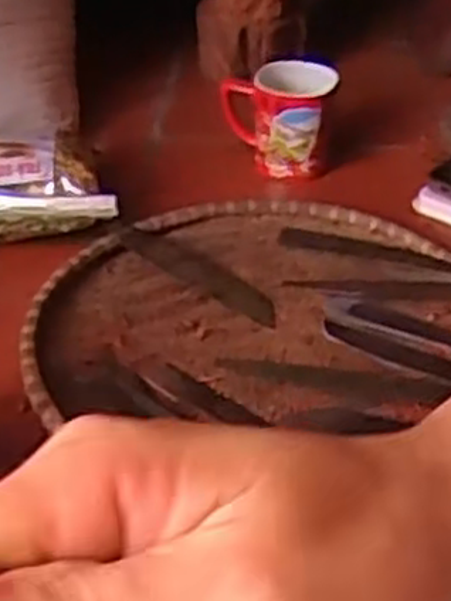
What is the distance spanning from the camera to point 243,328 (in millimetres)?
742

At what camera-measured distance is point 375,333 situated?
2.407ft

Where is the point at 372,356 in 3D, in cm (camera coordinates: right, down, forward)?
(10.5, 4.0, 71.6)

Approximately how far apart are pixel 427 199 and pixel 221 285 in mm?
215

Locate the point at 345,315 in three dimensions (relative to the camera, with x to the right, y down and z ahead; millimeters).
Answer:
(90, 11, 749)

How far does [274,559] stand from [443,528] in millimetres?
45

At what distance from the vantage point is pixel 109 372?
0.699 m

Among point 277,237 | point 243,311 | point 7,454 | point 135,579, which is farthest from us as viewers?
point 277,237

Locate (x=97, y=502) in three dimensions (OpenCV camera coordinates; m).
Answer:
(-0.022, 0.035, 0.176)

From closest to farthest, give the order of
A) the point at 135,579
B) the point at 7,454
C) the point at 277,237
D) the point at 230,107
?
the point at 135,579
the point at 7,454
the point at 277,237
the point at 230,107

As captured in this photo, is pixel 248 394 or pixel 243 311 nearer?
pixel 248 394

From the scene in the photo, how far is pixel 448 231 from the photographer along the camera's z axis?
83.3cm

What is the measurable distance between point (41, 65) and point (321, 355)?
410 millimetres

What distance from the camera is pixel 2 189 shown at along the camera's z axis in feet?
2.660

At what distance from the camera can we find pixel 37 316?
2.334 feet

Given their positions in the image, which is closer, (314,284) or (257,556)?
(257,556)

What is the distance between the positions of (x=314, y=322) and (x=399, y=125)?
301mm

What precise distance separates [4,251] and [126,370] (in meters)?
0.187

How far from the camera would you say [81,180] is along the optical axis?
2.655 feet

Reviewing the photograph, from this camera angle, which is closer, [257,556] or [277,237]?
[257,556]

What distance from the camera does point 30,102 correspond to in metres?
0.927

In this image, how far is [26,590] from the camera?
0.536 feet

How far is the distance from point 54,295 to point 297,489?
58.0cm
